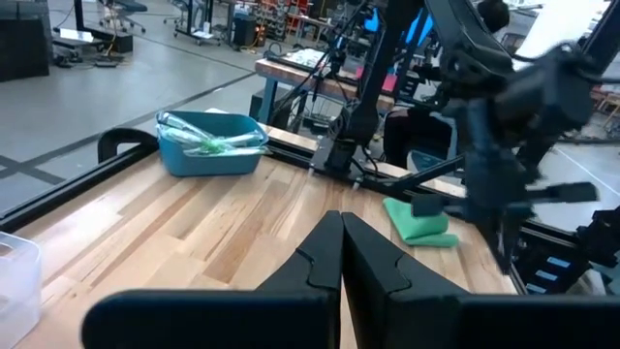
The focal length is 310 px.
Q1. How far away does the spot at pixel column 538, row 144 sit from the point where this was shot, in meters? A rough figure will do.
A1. Around 0.61 m.

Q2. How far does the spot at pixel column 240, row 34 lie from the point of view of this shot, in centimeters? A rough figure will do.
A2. About 535 cm from the camera.

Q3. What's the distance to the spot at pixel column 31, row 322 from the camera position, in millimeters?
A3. That's 302 mm.

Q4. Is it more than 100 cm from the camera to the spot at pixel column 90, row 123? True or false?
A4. True

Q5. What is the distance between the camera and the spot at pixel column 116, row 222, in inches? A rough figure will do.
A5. Roughly 18 in.

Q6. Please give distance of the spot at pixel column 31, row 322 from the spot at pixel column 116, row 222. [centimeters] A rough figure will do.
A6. I'd say 17 cm.

